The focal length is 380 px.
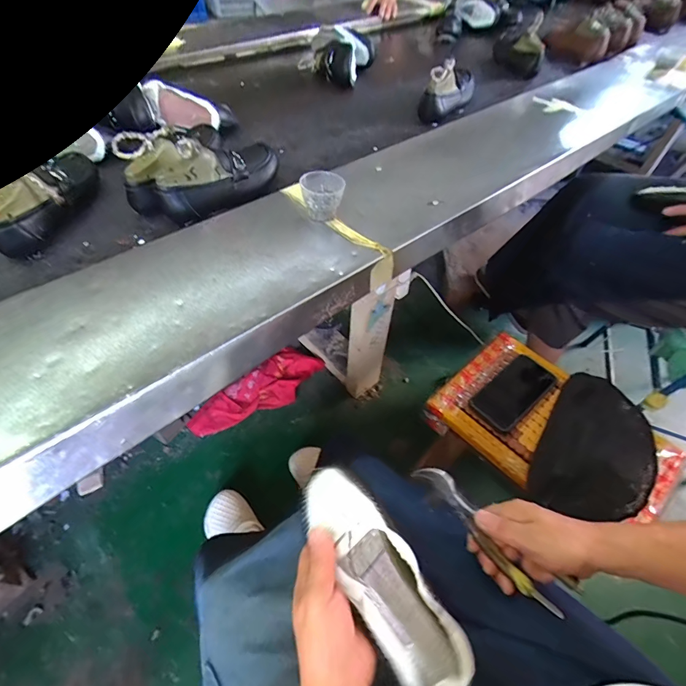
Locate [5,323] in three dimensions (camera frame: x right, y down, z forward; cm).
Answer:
(-37.7, -2.2, 42.8)

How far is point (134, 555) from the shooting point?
920 mm

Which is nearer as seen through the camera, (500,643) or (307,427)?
(500,643)

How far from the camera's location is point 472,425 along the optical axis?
64.0 centimetres

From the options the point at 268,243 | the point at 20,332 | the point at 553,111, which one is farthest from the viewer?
the point at 553,111

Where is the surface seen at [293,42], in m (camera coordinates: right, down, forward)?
(-0.147, -0.896, 1.140)

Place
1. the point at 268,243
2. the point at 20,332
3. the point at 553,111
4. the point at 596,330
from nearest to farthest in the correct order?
the point at 20,332 < the point at 268,243 < the point at 553,111 < the point at 596,330

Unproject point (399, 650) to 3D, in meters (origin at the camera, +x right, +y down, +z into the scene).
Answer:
(0.049, 0.266, 0.331)

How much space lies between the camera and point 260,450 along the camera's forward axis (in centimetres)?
107.5

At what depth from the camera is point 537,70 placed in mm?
1163

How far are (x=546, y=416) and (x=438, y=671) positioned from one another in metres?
0.447

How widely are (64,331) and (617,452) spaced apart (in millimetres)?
745

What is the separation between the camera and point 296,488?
1029mm

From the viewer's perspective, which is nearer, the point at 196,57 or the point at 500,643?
the point at 500,643

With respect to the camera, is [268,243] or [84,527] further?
[84,527]

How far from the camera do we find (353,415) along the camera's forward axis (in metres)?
1.176

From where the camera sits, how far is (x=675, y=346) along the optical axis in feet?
3.209

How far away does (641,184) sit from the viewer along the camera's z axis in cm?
81.8

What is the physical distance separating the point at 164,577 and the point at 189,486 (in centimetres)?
20.6

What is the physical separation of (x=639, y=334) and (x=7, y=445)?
1.453 metres

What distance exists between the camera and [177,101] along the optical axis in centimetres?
76.3

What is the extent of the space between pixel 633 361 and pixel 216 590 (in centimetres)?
132.2

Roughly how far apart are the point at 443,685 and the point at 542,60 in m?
1.436
